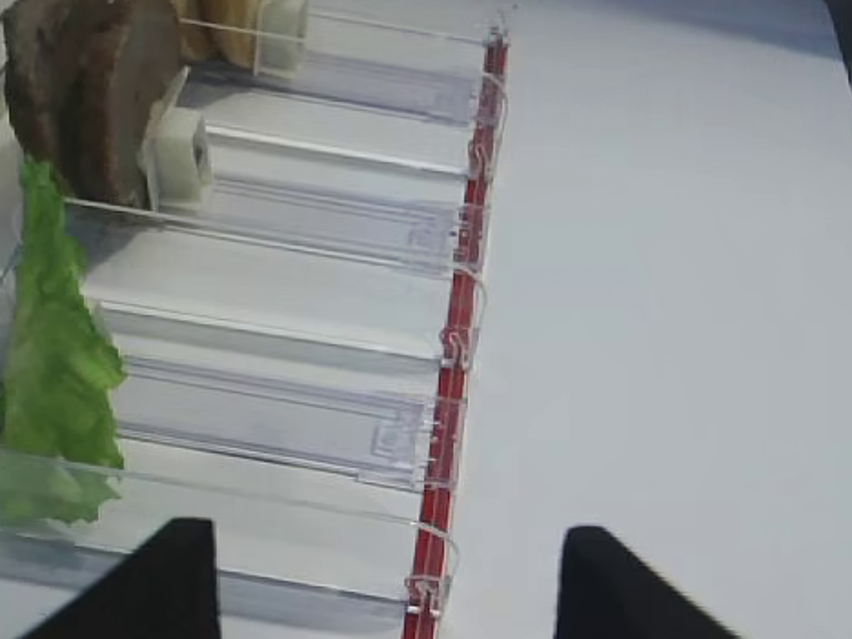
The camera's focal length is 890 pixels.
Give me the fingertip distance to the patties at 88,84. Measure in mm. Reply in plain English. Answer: The fingertips are 255 millimeters from the patties at 88,84.
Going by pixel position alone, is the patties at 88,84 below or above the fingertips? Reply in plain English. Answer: The patties at 88,84 appears above the fingertips in the photo.
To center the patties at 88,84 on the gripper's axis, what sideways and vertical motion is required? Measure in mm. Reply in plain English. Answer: To line the gripper up with the patties at 88,84 in its own frame, it should move 107 millimeters left and 50 millimeters up.
